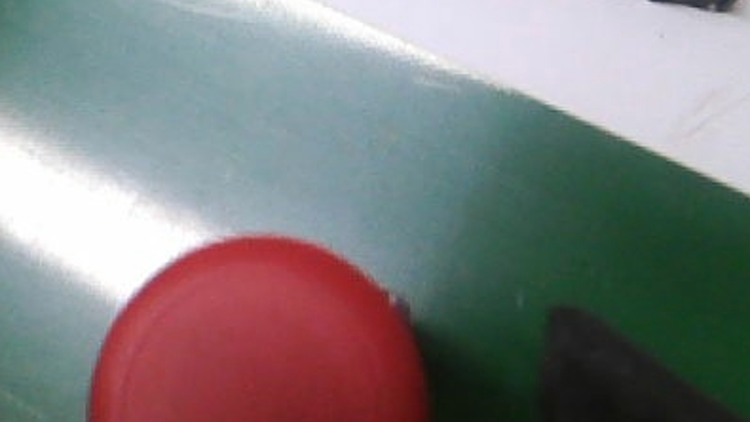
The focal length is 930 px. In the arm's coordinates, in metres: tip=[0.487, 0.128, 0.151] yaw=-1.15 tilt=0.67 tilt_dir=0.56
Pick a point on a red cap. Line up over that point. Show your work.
Red cap: pixel (261, 417)
Where the gripper would land: (273, 395)
Gap right in the picture ≈ 0.000 m
Gap up in the picture ≈ -0.002 m
Picture right, in the arm's axes = (cos(yaw), sin(yaw)) = (cos(-1.15), sin(-1.15)) = (0.408, -0.913)
Picture up, in the arm's axes = (-sin(yaw), cos(yaw)) = (0.913, 0.408)
Move = gap right * picture right + gap up * picture up = 0.000 * (0.408, -0.913) + (-0.002) * (0.913, 0.408) = (-0.002, -0.001) m
Goal = tip + move = (0.487, 0.128) + (-0.002, -0.001) = (0.485, 0.127) m
Distance to move = sqrt((-0.002)^2 + (-0.001)^2) = 0.002 m
Lined up already (within 0.02 m)? 0.002 < 0.02, so yes
